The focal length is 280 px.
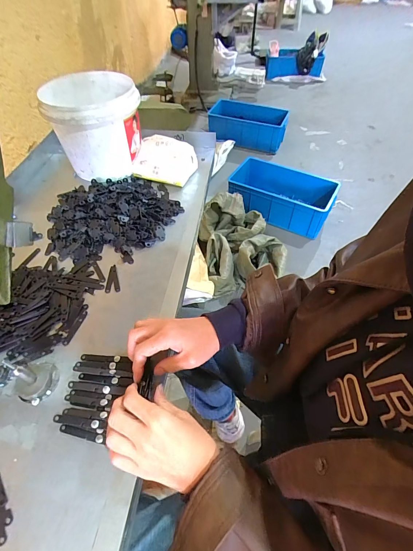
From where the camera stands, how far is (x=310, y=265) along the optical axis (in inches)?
62.61

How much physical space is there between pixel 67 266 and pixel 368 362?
44.4 cm

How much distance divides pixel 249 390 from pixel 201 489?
23.1cm

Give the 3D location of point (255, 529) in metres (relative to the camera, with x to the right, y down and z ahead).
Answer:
(0.040, 0.208, 0.231)

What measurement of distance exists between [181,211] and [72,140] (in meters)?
0.251

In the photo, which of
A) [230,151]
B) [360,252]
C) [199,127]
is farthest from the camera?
[199,127]

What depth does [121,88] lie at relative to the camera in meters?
0.611

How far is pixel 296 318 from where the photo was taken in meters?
0.328

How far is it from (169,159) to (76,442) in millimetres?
499

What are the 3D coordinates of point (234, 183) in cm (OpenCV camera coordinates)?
(16.1, -53.1, 163.1)

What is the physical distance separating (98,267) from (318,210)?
1334mm

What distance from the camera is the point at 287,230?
5.454ft

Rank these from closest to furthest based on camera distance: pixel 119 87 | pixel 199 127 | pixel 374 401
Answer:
pixel 374 401 → pixel 119 87 → pixel 199 127

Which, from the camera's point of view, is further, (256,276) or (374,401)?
(256,276)

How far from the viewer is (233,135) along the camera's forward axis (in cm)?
209.3

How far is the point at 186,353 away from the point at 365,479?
19.8cm

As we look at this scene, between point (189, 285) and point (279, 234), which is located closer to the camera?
point (189, 285)

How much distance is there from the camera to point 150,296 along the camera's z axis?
0.437 meters

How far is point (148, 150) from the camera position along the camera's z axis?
591 millimetres

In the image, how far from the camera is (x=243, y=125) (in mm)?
2171

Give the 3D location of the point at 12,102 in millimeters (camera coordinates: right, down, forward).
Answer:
(-1030, -916, 1499)

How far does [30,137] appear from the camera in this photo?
5.294 ft

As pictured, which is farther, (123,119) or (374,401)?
(123,119)
